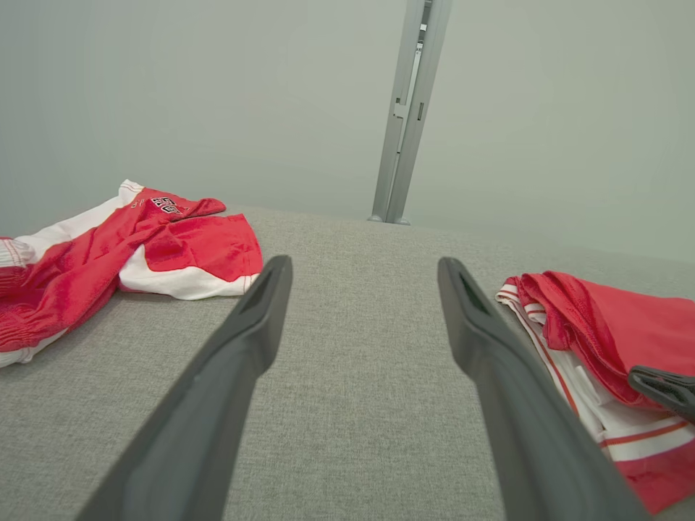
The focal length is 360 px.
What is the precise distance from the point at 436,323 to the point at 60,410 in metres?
0.274

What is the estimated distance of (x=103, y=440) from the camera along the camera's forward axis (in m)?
0.204

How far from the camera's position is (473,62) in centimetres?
66.7

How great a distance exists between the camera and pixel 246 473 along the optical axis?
199mm

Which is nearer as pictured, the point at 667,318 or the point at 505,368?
the point at 505,368

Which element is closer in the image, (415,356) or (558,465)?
(558,465)

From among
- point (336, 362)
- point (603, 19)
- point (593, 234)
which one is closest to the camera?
point (336, 362)

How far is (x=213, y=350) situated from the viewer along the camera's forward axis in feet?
0.238

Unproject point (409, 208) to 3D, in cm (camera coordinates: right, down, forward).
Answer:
(14.7, -12.5, 82.7)

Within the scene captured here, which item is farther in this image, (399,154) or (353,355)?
(399,154)

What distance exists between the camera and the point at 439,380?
0.260m

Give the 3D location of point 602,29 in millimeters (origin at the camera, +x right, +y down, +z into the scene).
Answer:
(492, -446, 634)

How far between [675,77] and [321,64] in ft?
2.408

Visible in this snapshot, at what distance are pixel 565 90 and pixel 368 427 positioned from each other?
2.568ft

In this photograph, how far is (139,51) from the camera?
2.122ft

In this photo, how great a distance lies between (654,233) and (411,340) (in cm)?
95.1

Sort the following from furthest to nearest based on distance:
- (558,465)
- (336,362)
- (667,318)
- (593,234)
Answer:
(593,234) > (667,318) > (336,362) > (558,465)

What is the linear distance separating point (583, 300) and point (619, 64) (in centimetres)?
66.2

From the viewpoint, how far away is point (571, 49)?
653 millimetres

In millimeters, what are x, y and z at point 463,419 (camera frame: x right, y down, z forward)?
(78, 107, 238)

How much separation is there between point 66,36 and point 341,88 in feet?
1.716

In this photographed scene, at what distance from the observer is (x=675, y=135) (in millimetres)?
740

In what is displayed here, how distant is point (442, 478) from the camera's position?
0.680 ft
